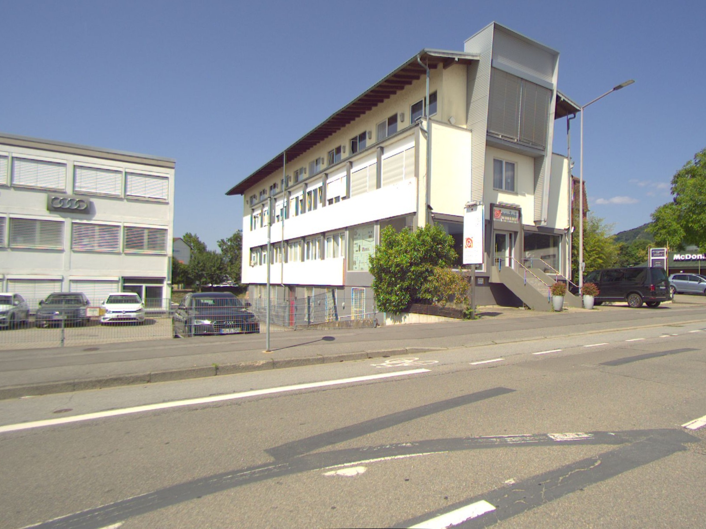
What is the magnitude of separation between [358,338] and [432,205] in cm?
1118

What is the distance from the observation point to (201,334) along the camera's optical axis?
10.5m

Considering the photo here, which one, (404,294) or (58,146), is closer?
(404,294)

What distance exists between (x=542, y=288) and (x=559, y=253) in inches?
212

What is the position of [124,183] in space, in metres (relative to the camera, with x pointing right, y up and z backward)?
(-13.10, 4.50, -26.02)

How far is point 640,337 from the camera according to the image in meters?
10.5

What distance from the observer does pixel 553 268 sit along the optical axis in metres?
20.7

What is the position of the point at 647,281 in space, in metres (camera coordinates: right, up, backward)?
(14.08, -0.80, -19.85)

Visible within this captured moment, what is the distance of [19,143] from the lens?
23772mm

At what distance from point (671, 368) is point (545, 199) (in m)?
19.1

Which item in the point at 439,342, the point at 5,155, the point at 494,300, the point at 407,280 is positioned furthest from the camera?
the point at 5,155

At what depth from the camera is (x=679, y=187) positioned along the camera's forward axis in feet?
102

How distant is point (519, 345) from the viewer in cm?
970

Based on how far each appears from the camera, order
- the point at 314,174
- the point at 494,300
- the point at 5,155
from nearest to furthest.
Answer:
the point at 494,300, the point at 5,155, the point at 314,174

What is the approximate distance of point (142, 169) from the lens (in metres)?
26.4

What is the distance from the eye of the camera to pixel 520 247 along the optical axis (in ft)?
74.9

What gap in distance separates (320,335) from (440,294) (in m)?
6.88

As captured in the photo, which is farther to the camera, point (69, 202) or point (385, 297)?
point (69, 202)

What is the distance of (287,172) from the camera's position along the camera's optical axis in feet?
129

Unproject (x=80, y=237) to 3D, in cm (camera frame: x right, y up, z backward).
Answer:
(-1494, 143, -2500)

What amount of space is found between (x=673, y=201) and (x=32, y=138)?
42.7 m

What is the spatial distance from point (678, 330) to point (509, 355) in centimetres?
715

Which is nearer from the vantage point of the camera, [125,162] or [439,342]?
[439,342]
